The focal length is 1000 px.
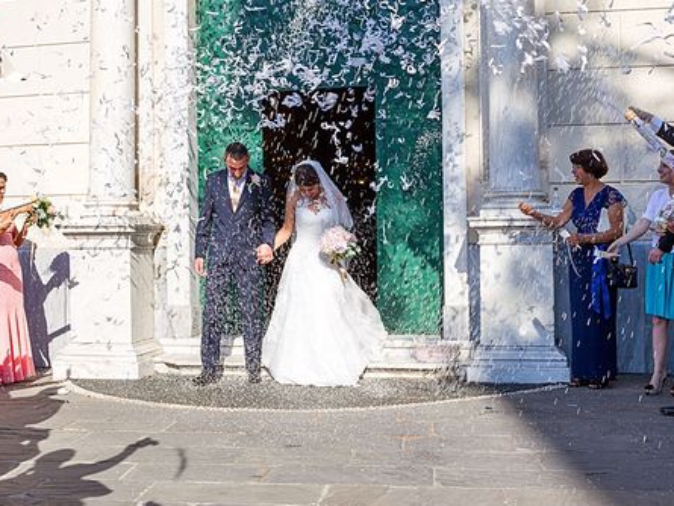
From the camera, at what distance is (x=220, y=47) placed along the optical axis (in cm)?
1058

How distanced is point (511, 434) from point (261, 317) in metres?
3.31

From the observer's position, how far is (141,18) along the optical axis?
10276 millimetres

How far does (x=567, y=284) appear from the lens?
9.15m

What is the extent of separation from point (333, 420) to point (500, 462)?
1.78 meters

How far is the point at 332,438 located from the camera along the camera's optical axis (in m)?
6.36

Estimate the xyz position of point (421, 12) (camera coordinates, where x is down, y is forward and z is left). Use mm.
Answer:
(-2410, 10082, -850)

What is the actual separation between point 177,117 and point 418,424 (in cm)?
484

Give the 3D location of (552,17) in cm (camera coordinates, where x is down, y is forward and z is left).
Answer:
(-226, 969, -206)

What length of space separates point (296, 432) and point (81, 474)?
66.7 inches

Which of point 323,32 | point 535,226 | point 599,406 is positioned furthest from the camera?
point 323,32

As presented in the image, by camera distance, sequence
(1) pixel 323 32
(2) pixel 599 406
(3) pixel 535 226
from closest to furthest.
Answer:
(2) pixel 599 406 → (3) pixel 535 226 → (1) pixel 323 32

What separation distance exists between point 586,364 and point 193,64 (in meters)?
5.01

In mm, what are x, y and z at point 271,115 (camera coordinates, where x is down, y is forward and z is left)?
(-1471, 10730, 699)

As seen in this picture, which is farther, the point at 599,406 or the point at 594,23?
the point at 594,23

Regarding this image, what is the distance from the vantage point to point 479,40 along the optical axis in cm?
957

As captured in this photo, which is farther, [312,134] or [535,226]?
[312,134]

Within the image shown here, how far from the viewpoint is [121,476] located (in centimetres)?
524

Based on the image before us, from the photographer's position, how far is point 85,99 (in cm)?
1059

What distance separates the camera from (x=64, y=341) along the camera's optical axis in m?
10.4

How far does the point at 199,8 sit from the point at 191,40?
1.35 ft

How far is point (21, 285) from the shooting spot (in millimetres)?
9590
